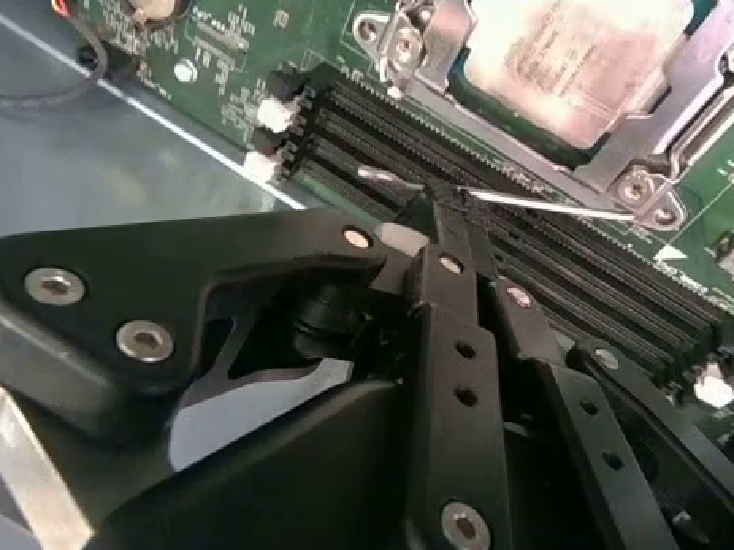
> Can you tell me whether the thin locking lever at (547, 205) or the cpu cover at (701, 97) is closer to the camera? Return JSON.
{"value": "cpu cover"}
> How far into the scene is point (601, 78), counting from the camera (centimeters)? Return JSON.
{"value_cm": 14.2}
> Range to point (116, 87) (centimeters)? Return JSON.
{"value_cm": 21.6}
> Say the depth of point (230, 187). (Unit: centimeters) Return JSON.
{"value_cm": 20.9}
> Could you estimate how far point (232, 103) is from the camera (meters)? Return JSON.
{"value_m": 0.207}
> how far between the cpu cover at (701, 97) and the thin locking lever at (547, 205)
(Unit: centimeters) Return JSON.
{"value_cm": 5.0}
